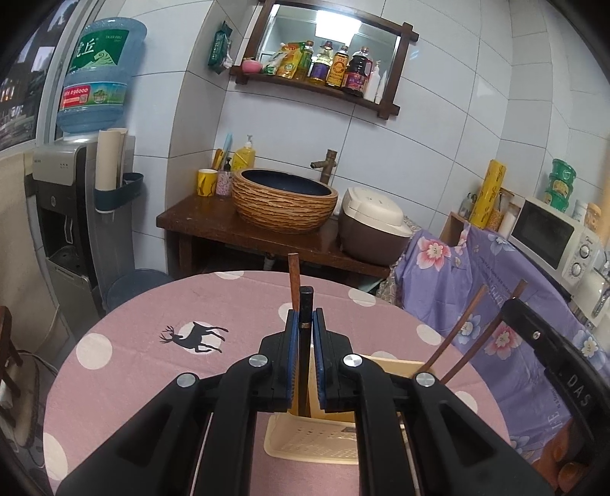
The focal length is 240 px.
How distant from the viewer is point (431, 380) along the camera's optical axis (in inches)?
2.42

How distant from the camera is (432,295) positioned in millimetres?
711

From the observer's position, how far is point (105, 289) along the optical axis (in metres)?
0.609

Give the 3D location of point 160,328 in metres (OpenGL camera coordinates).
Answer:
(-0.238, -0.119, -0.318)

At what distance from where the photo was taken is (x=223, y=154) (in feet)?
3.070

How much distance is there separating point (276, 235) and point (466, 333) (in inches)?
33.58

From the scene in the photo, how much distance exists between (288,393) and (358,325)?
16.69 inches

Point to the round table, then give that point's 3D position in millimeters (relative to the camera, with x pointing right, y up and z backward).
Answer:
(126, 382), at (-245, -172, -214)

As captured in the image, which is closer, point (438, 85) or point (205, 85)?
point (205, 85)

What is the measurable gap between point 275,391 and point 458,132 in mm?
1364

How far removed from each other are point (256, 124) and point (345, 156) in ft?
1.449

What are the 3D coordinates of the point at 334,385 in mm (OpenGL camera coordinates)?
(9, -42, -67)

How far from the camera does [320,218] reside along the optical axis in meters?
0.765

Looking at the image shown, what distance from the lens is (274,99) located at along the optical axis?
0.877 metres

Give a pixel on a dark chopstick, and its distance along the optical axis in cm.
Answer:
(306, 305), 12.0 cm

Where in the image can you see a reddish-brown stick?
(294, 281)

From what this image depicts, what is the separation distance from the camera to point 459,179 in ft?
3.397

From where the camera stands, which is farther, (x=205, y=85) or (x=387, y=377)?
(x=205, y=85)

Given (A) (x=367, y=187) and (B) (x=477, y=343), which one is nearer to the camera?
(B) (x=477, y=343)

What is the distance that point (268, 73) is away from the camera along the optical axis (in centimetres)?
74.4
